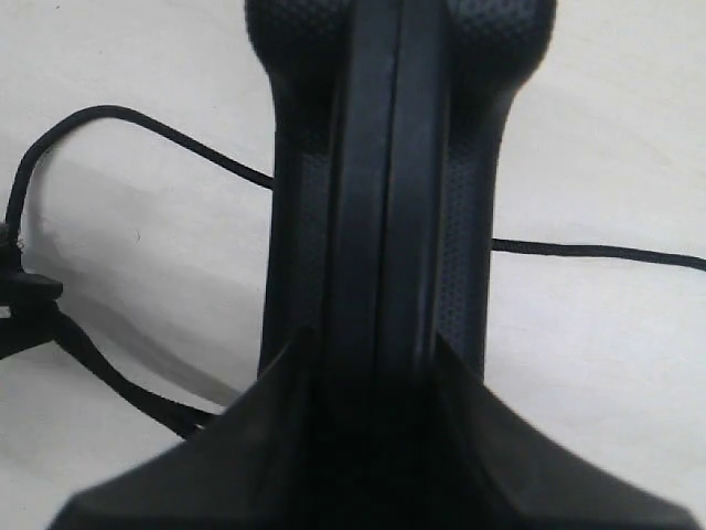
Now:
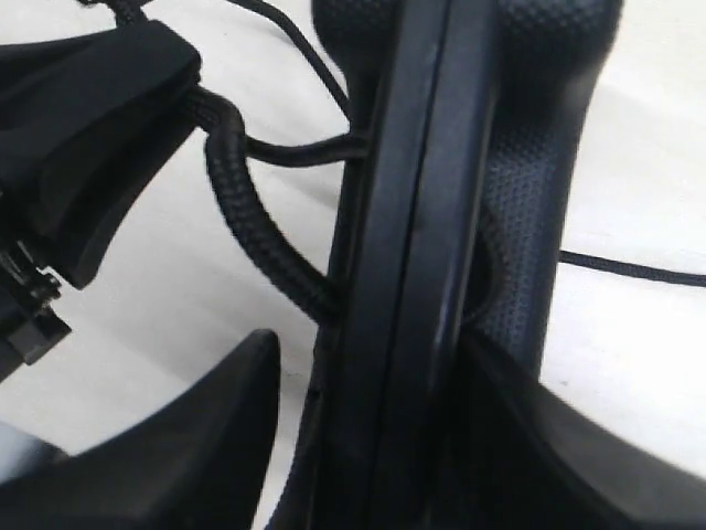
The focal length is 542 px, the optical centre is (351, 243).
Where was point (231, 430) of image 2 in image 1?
on the gripper
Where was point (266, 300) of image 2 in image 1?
[175, 321]
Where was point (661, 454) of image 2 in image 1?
[574, 419]
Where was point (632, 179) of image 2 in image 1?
[519, 160]
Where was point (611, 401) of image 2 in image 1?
[523, 375]
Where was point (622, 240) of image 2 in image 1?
[516, 219]
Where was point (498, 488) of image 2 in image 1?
on the gripper
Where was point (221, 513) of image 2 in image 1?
on the gripper
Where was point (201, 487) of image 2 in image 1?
on the gripper
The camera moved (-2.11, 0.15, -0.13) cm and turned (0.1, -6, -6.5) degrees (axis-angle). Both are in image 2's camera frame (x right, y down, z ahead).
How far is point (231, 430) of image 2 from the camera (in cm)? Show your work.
Match in image 1: it moves with the camera, so can't triangulate
Depth by eye ~ 8.0 cm
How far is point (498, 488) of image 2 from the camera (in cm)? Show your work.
Match in image 1: it moves with the camera, so can't triangulate
Depth by eye ~ 8.8 cm
